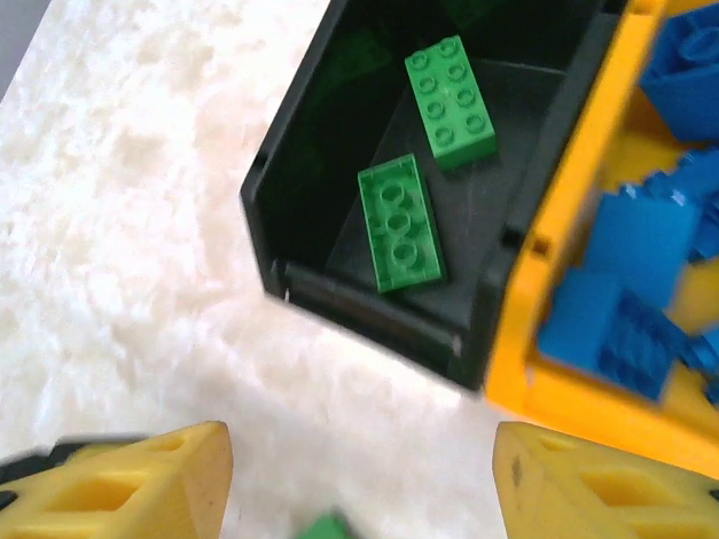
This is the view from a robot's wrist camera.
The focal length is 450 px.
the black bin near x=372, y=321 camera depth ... 203 millimeters
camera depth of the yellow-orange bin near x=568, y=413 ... 162 millimeters
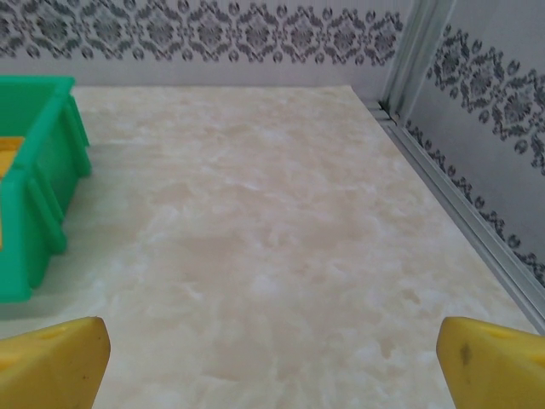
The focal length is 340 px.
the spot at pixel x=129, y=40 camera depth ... 406 millimeters
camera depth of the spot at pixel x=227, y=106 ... 426 millimeters
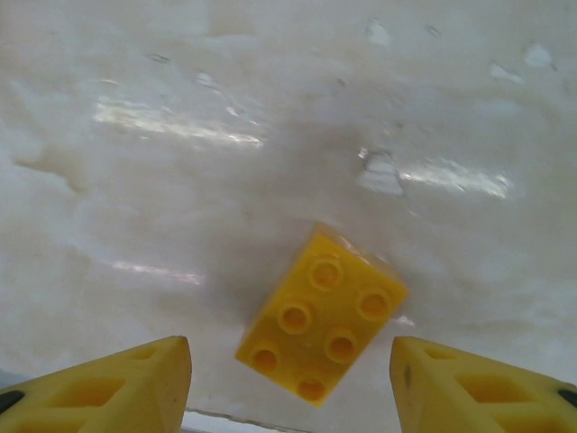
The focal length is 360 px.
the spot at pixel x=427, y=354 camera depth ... 78 millimeters
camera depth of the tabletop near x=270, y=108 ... 111 millimeters
